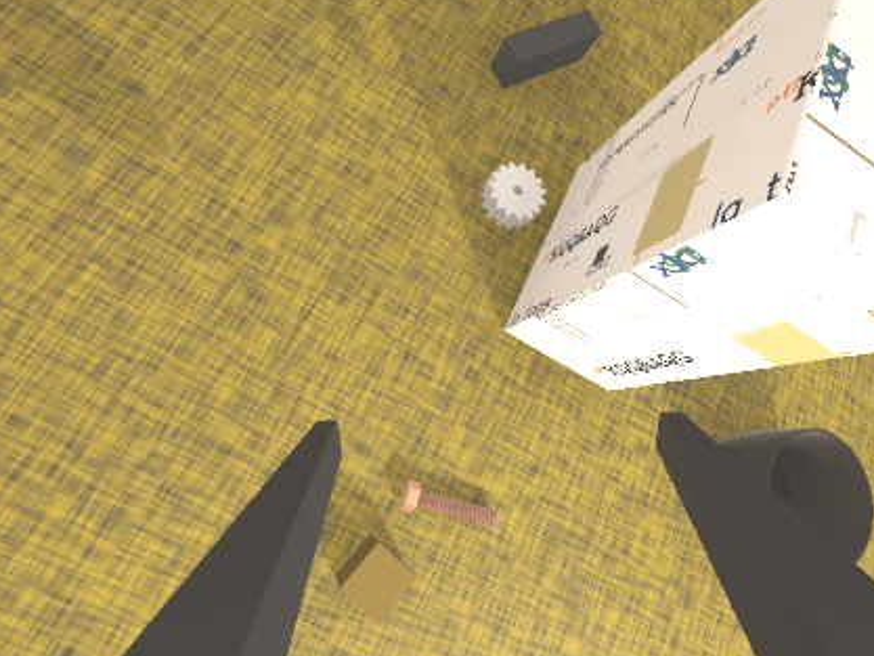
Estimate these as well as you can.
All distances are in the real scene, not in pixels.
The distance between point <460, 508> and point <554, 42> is 10.4 inches.
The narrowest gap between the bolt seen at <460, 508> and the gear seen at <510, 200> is 5.8 inches.
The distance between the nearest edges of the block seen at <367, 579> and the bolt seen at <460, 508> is 0.7 inches.
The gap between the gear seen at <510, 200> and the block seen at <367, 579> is 6.9 inches.
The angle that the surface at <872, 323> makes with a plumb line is 0 degrees.
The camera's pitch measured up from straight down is 19 degrees.
